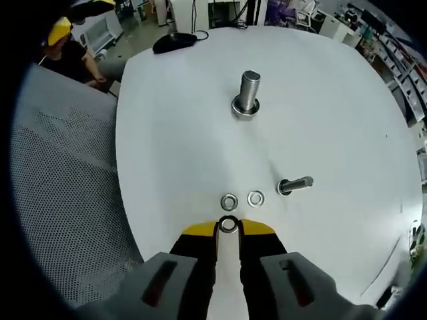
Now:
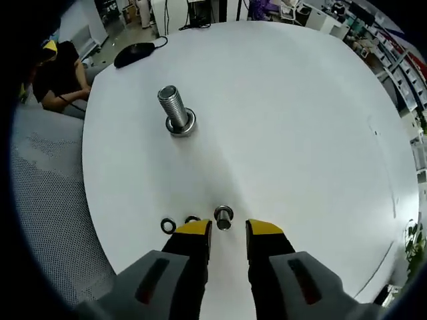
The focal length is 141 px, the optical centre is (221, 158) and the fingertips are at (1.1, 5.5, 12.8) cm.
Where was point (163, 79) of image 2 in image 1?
[206, 68]
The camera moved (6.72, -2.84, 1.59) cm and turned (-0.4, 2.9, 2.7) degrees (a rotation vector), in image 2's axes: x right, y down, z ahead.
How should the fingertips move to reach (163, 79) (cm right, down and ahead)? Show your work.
Match in image 1: (206, 68)
Lens distortion: too large to triangulate
Estimated depth ~ 19.9 cm
Right of the camera ~ -9.9 cm
Down from the camera ~ -13.7 cm
From the fingertips = (right, down, depth) - fingertips = (-9.9, -13.7, 19.9) - (1.1, 5.5, 12.8) = (-11.0, -19.2, 7.1) cm
Between the fingers? no
